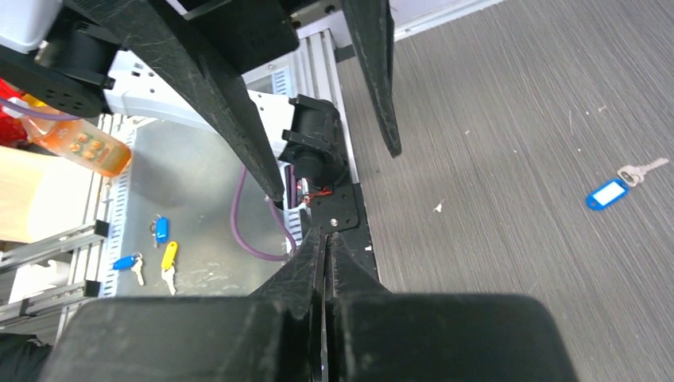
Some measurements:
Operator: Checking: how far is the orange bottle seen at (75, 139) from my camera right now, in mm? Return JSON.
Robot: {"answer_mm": 607}
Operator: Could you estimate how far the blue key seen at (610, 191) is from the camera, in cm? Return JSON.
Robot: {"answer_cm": 40.0}
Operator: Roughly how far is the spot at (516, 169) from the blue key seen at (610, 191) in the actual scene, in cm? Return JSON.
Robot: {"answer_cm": 10.4}
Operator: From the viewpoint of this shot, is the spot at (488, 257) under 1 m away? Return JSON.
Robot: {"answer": true}
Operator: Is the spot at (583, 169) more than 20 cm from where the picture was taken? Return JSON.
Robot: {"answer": true}
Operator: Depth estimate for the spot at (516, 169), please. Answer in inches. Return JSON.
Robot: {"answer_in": 17.7}
